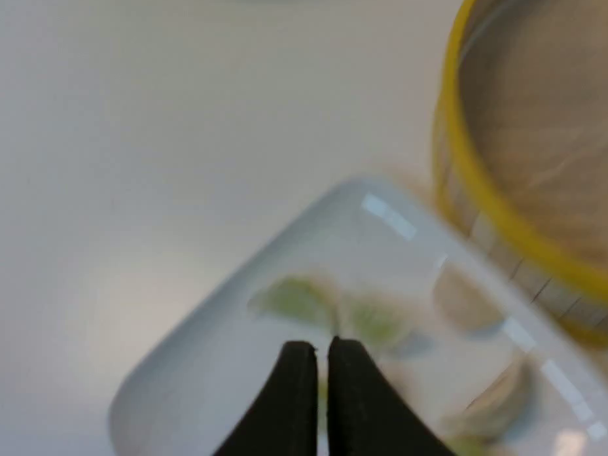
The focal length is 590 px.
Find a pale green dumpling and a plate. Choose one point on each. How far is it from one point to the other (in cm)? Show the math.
Pale green dumpling: pixel (295, 301), depth ≈ 39.9 cm
Plate: pixel (368, 241), depth ≈ 40.7 cm
Gap in the image plane ≈ 6.4 cm
Depth gap = 40.7 − 39.9 = 0.8 cm
Distance = √(gap in the image plane² + depth gap²) = √(6.4² + 0.8²) = 6.4 cm
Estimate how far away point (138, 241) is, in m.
0.452
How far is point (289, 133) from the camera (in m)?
0.465
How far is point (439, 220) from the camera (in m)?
0.396
